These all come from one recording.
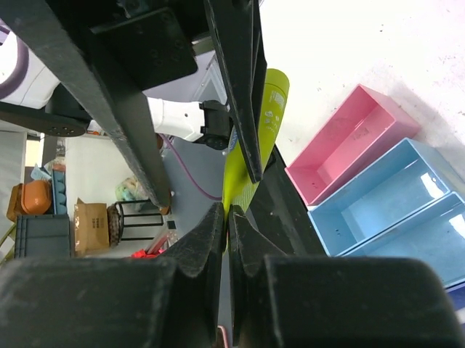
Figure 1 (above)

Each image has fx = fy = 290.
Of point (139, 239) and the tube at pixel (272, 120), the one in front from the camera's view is the tube at pixel (272, 120).
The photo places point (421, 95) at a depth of 37.0 cm.
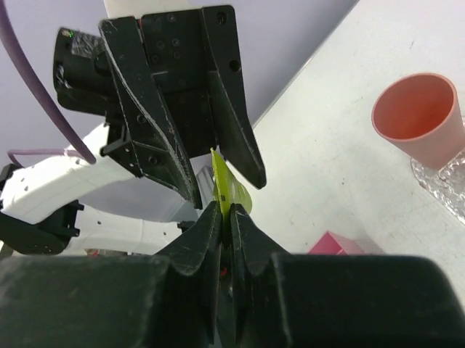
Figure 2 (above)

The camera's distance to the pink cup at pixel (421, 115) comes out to 39.0 cm.
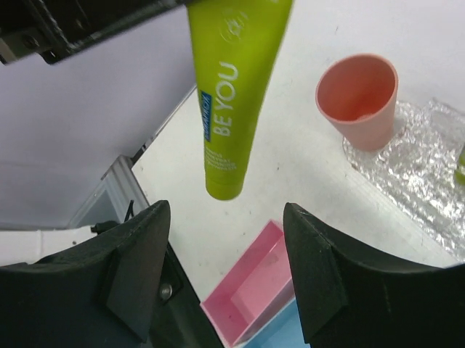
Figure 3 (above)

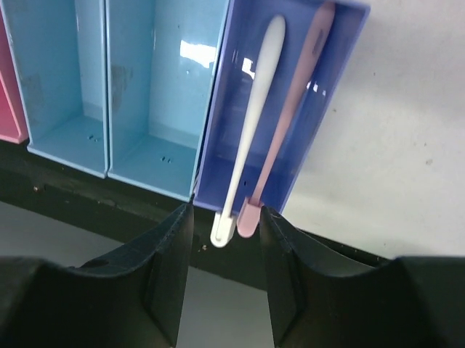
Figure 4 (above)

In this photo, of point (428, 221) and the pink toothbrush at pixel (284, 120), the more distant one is point (428, 221).
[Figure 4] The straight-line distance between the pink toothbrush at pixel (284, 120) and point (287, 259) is 15.5 cm.
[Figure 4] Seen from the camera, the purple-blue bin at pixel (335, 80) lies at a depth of 17.1 cm.
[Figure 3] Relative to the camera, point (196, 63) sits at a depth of 14.1 cm.
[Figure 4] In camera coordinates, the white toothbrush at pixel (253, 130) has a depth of 22.4 cm.
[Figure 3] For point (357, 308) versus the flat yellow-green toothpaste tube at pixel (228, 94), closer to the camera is point (357, 308).
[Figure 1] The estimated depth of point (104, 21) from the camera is 13.0 cm.
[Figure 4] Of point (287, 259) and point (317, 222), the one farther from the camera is point (317, 222).
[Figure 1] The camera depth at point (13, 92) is 33.5 cm.
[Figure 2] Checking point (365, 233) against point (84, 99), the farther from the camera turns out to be point (365, 233).
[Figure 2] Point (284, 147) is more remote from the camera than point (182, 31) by 45.8 cm.
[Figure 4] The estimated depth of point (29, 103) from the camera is 23.0 cm.
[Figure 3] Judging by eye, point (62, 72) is 54.2 cm from the camera.
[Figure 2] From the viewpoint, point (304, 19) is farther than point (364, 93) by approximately 12.8 cm.
